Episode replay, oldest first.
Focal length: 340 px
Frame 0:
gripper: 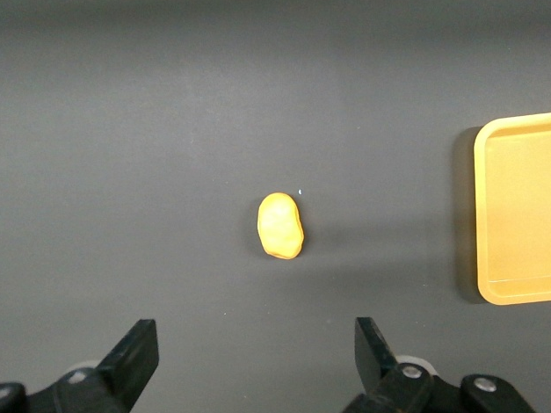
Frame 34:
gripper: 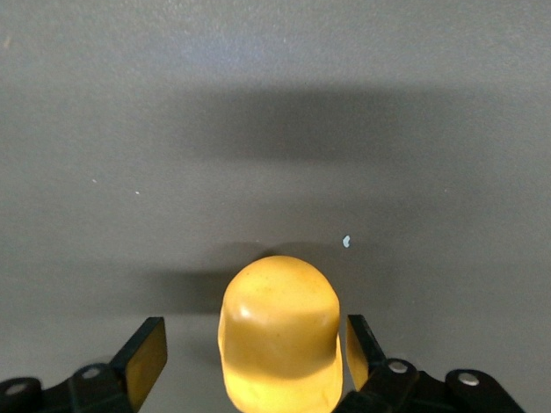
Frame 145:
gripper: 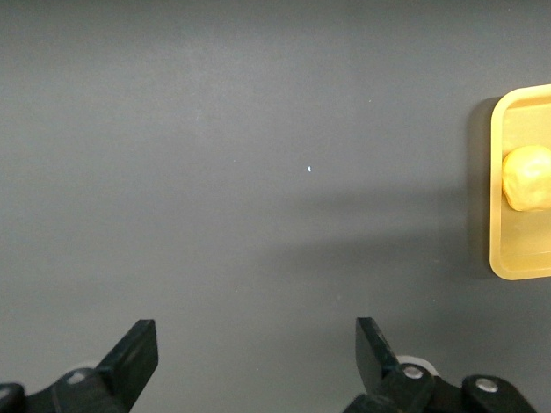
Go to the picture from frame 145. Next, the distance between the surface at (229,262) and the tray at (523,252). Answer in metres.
roughly 0.434m
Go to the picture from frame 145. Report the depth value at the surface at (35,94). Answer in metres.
roughly 0.473m
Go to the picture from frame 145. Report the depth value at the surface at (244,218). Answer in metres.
roughly 0.499m
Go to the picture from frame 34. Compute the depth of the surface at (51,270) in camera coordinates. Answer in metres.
roughly 0.172m
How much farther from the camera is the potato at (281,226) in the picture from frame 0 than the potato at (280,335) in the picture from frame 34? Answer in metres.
0.312m
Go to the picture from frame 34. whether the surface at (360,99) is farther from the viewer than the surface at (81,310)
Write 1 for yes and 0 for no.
0
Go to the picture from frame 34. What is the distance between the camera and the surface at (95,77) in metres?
roughly 0.137m
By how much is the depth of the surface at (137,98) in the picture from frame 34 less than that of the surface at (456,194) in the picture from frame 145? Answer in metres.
0.339m
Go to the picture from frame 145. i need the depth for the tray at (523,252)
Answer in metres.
roughly 0.489m
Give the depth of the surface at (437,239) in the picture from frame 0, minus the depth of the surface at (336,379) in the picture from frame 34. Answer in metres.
0.343m
